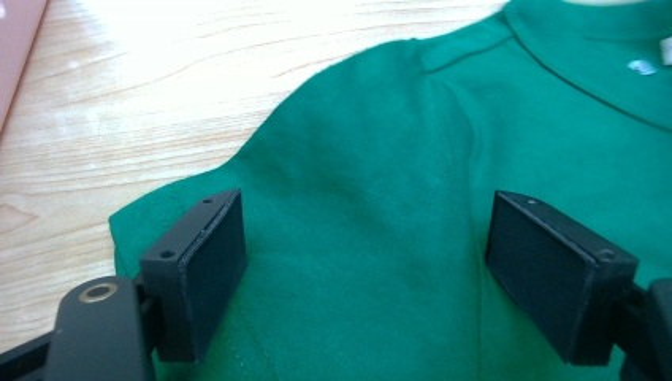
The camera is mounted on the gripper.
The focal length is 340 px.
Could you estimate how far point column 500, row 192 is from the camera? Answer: 85 mm
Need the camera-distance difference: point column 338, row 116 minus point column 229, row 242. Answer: 29 mm
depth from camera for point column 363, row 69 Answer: 124 mm
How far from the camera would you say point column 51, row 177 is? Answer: 116 mm
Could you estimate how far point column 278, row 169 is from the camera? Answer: 101 mm
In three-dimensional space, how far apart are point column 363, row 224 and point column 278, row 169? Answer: 30 mm
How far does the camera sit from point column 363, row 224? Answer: 92 mm
